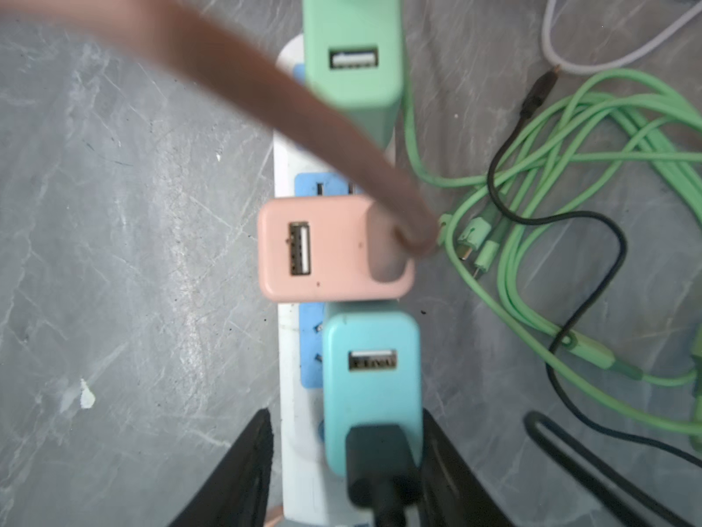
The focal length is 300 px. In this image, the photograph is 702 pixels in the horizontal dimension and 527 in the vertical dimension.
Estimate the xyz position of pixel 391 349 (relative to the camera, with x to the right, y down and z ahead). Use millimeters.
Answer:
(10, 21, 77)

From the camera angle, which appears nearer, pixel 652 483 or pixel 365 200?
pixel 365 200

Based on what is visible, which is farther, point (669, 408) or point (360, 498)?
point (669, 408)

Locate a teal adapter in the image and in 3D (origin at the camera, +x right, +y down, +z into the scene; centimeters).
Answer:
(370, 347), at (0.5, 2.0, 7.7)

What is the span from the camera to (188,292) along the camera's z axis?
145mm

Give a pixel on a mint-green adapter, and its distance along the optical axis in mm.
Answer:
(351, 68), 72 mm

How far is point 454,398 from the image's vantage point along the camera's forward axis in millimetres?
155

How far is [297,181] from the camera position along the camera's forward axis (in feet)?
0.384

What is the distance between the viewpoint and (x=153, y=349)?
0.144m

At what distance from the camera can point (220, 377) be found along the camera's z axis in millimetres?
147

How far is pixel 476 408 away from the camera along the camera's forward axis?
0.156 m

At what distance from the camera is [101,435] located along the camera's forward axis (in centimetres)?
14.3

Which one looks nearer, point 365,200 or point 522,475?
point 365,200

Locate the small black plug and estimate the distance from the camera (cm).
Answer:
(378, 456), 6.8 cm

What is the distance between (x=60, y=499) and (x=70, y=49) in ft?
0.681

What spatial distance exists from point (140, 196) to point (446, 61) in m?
0.167

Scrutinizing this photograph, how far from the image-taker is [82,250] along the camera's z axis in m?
0.141

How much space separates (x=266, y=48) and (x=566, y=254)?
182 millimetres

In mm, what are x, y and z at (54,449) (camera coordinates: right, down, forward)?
(-145, 85, 142)

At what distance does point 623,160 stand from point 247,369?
213mm

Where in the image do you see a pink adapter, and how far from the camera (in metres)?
(330, 248), 0.073 metres
